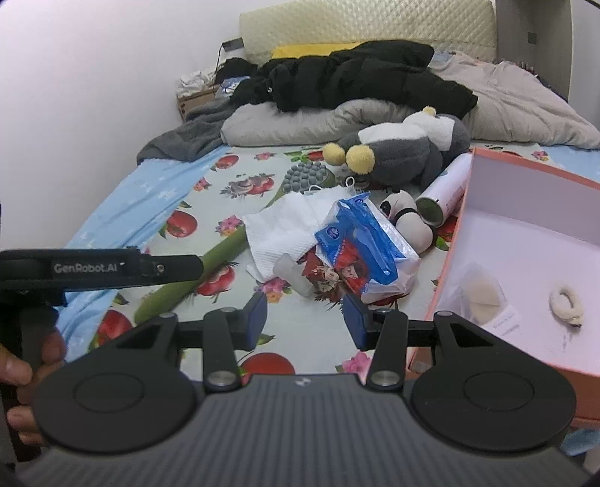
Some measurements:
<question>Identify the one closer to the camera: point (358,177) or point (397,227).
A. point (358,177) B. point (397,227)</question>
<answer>B</answer>
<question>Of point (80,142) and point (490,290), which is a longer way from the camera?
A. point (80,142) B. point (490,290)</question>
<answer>A</answer>
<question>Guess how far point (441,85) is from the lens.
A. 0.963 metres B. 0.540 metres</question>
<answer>B</answer>
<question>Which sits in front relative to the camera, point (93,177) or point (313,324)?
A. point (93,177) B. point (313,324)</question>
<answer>B</answer>
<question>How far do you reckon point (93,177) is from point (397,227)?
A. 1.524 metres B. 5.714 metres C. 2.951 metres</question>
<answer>A</answer>
